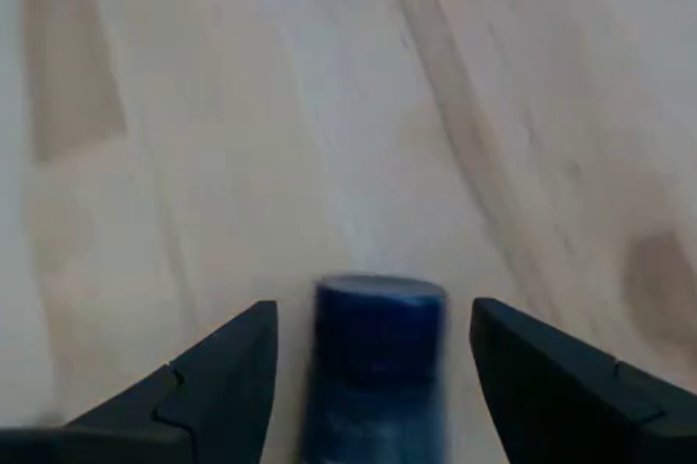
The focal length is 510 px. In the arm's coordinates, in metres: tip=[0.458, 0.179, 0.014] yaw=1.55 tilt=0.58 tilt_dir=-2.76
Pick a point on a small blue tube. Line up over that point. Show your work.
Small blue tube: at (371, 371)
Spot straight below the gripper: (384, 315)
Offset right in the picture ≈ -0.003 m
Offset up in the picture ≈ -0.012 m
Picture right, in the arm's axes = (cos(yaw), sin(yaw)) = (cos(1.55), sin(1.55)) = (0.021, 1.000)
Picture up, in the arm's axes = (-sin(yaw), cos(yaw)) = (-1.000, 0.021)
Move = offset right × picture right + offset up × picture up = -0.003 × (0.021, 1.000) + (-0.012) × (-1.000, 0.021) = (0.012, -0.003) m
New position = tip + move = (0.458, 0.179) + (0.012, -0.003) = (0.470, 0.176) m
Distance to move = √(0.012² + (-0.003)²) = 0.012 m
Already lined up (within 0.02 m)? 0.012 < 0.02, so yes
